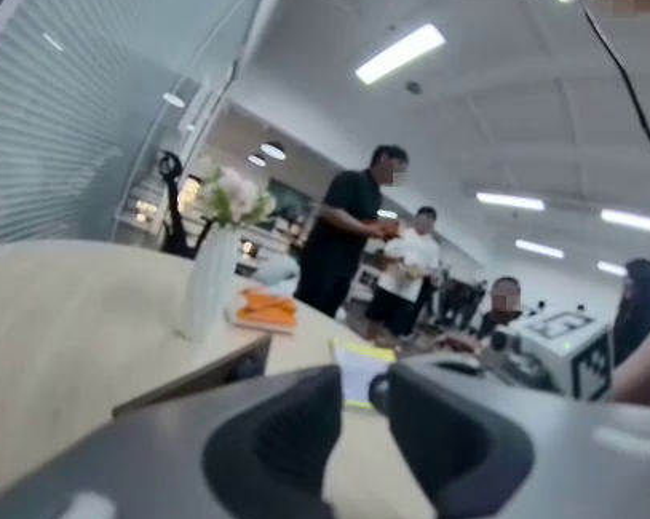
- checking depth order, pixel (507,163) or pixel (168,149) nearer the camera?
= pixel (168,149)
- Which has the lower depth value, pixel (462,262) or pixel (484,72)?
= pixel (484,72)
- Guess how far pixel (213,144) is from the lens. Give it in m. Just the number.
= 4.07
- Estimate the distance between the camera and pixel (580,165). Give it in m. Just the number.
= 2.23
- So how far away from us is pixel (548,259) in this picture (m)? Just the number.
= 4.00
